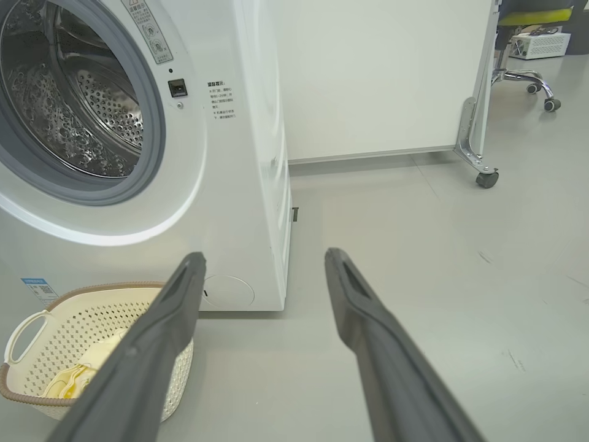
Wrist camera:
The wheeled metal leg at (480, 148) has a depth from the camera of 42.8 inches.
Out of the rolling chair at (537, 17) and pixel (413, 312), closest to the camera is pixel (413, 312).
As for the white washing machine at (242, 183) and the cream basket at (57, 356), the farther away is the cream basket.
Between the white panel at (377, 73) and pixel (461, 347), the more distant from the lens is the white panel at (377, 73).
